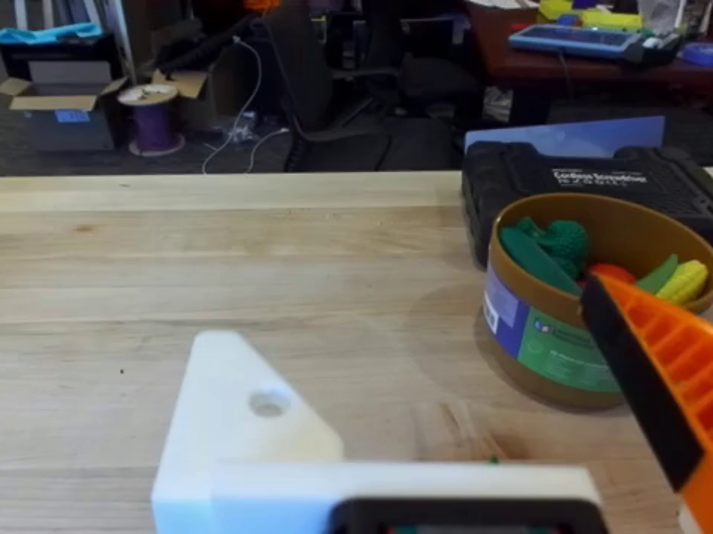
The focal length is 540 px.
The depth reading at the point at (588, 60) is 1.46 meters.
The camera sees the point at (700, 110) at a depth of 3.39 meters.
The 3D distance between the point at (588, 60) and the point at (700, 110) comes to 2.47 meters.
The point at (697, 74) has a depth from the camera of 1.43 meters.
